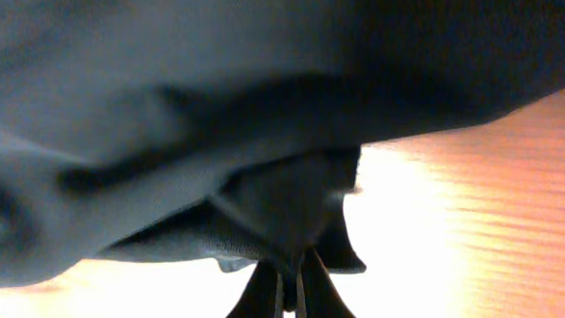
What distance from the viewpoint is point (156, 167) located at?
14.3 cm

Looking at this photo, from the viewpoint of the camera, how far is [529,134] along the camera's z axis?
10.3cm

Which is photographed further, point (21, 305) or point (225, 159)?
point (21, 305)

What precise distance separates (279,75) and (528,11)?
0.260 feet

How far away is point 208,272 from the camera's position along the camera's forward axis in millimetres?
167

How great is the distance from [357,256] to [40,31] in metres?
0.162

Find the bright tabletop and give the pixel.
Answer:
[483, 212]

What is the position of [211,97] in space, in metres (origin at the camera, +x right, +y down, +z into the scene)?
(-0.028, -0.024, 0.124)

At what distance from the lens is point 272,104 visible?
4.71 inches

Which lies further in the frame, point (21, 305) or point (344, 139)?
point (21, 305)

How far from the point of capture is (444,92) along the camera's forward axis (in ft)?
0.344

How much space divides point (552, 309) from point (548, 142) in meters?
0.073

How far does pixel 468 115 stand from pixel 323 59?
0.175ft

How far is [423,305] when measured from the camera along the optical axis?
0.140 m

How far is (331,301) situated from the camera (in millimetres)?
64

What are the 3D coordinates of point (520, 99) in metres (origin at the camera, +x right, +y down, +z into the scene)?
(0.078, -0.019, 0.100)

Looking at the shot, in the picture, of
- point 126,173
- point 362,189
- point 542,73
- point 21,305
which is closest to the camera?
point 542,73

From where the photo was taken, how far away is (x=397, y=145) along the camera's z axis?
11.6cm
